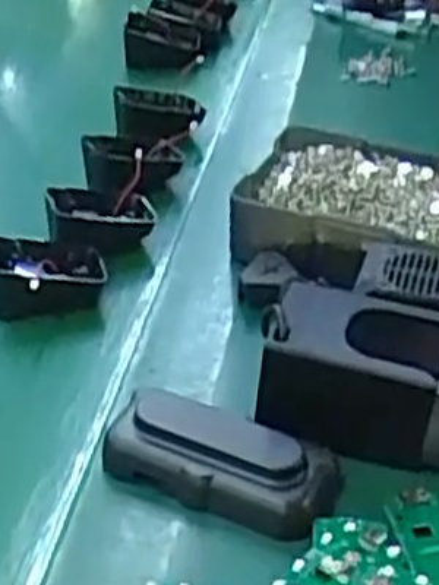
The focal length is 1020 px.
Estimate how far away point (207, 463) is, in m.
0.460
